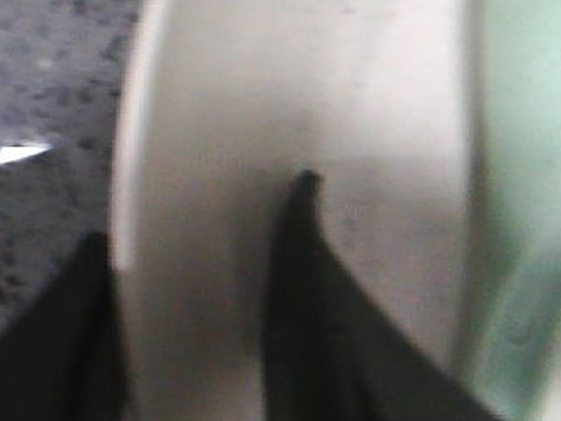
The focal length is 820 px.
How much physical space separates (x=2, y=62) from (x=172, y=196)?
0.120 ft

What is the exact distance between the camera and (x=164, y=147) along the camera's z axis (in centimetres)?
11.1

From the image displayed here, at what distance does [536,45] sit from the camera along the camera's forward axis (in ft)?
0.43

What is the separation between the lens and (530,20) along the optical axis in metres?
0.13

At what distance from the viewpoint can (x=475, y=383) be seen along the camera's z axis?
14.6cm

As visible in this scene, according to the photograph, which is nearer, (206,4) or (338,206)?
(206,4)

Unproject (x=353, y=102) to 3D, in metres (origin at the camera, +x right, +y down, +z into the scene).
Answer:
(0.012, -0.017, 0.132)

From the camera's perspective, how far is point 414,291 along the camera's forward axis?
0.467ft

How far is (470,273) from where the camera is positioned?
142 millimetres

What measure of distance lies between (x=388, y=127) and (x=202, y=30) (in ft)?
0.13

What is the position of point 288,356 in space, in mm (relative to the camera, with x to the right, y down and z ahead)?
(1, 19, 110)

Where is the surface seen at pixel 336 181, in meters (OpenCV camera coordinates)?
(0.009, -0.005, 0.135)

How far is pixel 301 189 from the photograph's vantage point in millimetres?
128

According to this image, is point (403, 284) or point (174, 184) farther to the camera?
point (403, 284)

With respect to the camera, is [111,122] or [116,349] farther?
[111,122]

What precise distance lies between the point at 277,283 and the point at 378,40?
0.138ft

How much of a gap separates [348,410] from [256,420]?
4.3 cm

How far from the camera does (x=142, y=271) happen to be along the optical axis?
11.0 cm

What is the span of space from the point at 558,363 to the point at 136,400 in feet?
0.24

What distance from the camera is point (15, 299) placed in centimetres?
13.2
